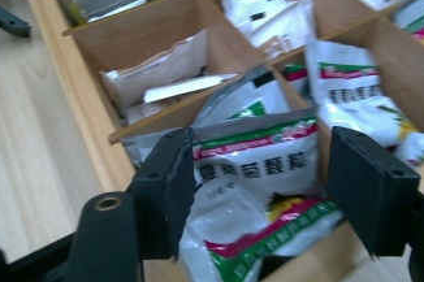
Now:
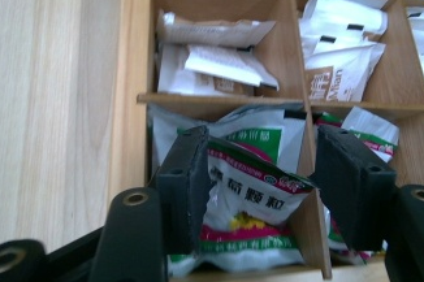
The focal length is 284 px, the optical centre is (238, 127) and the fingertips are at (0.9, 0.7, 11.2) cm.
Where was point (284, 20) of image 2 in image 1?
[213, 23]
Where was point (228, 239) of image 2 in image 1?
[275, 230]
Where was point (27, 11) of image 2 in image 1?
out of view
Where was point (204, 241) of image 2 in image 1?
[252, 245]
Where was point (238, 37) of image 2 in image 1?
[184, 61]
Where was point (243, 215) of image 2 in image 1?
[276, 197]
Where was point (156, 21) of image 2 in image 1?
[104, 86]
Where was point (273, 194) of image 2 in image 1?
[289, 151]
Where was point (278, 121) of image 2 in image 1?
[253, 94]
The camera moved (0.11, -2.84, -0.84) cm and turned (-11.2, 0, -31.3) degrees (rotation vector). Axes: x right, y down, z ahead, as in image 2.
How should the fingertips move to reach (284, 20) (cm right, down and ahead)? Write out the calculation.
In image 1: (213, 23)
Lens distortion: small
Without the rotation = (213, 23) rotated by (11.2, 0, 31.3) degrees = (290, -41)
Disparity in y = -41 - 20 = -61 px
Pixels from centre = -41 - 127 = -168 px
Depth = (focal length × move down - pixels from centre × move ahead) / disparity = (284 × (-2.84) - (-168) × (-0.84)) / (-61) = (-806.56 - 141.12) / (-61) = -947.68 / (-61) = 15.5 cm
Right of the camera = (x - centre x) × depth / focal length = (284 - 238) × 15.5 / 284 = 2.5 cm
Down from the camera = (y - centre y) × depth / focal length = (20 - 127) × 15.5 / 284 = -5.8 cm
Offset = (right, down, depth) - fingertips = (2.5, -5.8, 15.5) - (0.9, 0.7, 11.2) = (1.6, -6.5, 4.3) cm
Between the fingers? no
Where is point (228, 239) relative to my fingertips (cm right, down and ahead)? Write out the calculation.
In image 1: (275, 230)
Lens distortion: small
Without the rotation = (275, 230) rotated by (11.2, 0, 31.3) degrees = (232, 177)
Disparity in y = 177 - 239 = -62 px
Pixels from centre = 177 - 127 = 50 px
Depth = (focal length × move down - pixels from centre × move ahead) / disparity = (284 × (-2.84) - 50 × (-0.84)) / (-62) = (-806.56 - (-42)) / (-62) = -764.56 / (-62) = 12.3 cm
Right of the camera = (x - centre x) × depth / focal length = (228 - 238) × 12.3 / 284 = -0.4 cm
Down from the camera = (y - centre y) × depth / focal length = (239 - 127) × 12.3 / 284 = 4.9 cm
Offset = (right, down, depth) - fingertips = (-0.4, 4.9, 12.3) - (0.9, 0.7, 11.2) = (-1.3, 4.2, 1.1) cm
Between the fingers? no
